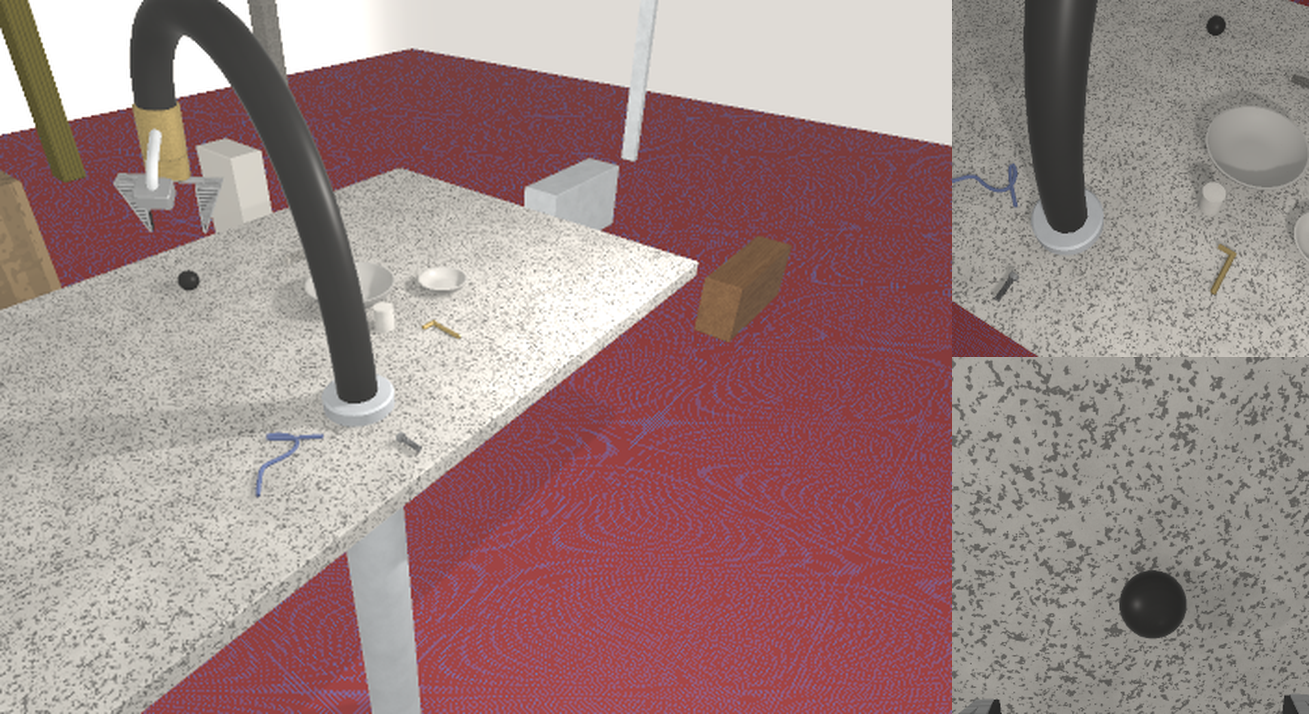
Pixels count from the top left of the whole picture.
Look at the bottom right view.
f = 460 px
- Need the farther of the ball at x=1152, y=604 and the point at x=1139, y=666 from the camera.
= point at x=1139, y=666
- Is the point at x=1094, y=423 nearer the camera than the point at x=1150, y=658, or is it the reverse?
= point at x=1094, y=423
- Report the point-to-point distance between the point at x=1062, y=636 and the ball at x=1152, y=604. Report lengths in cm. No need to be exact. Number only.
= 7
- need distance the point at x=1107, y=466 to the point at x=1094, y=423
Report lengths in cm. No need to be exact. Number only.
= 2
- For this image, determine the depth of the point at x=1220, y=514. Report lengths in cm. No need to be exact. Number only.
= 23
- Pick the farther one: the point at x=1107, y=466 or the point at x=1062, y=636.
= point at x=1062, y=636
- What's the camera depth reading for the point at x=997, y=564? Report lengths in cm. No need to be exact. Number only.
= 23
